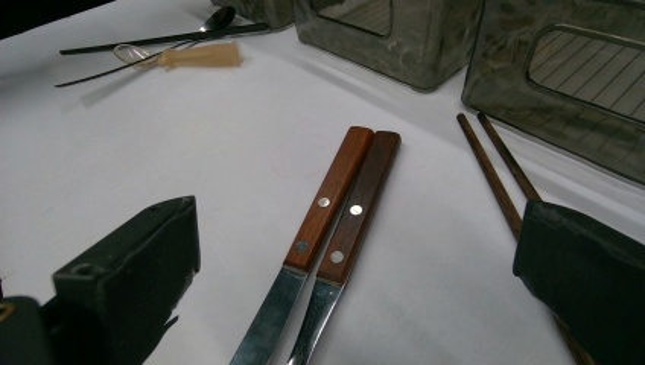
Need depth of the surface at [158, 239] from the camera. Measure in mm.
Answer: It's about 71 mm away.
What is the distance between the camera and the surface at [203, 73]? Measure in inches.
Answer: Its depth is about 11.7 in.
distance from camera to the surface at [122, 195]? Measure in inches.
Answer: About 8.1 in from the camera.
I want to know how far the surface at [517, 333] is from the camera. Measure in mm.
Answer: I'd say 125 mm.
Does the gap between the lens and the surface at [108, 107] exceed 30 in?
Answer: no
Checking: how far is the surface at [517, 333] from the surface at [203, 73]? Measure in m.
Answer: I'd say 0.294 m.
